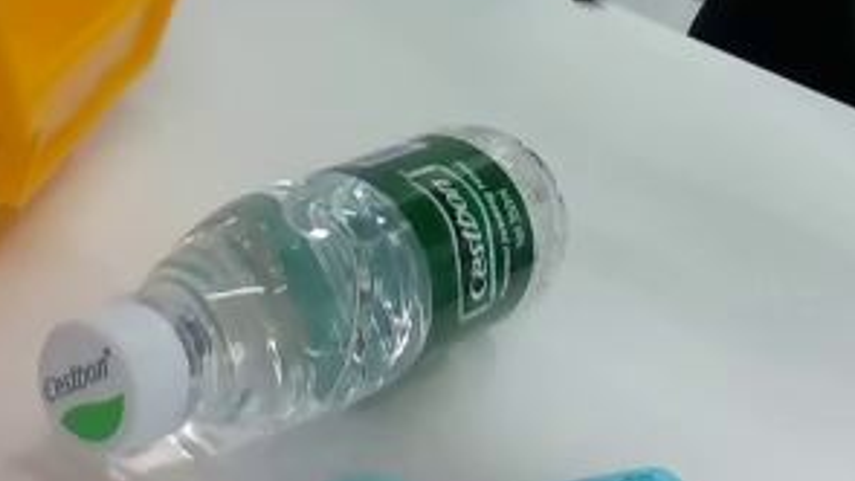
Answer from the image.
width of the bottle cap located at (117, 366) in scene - 1.3 inches
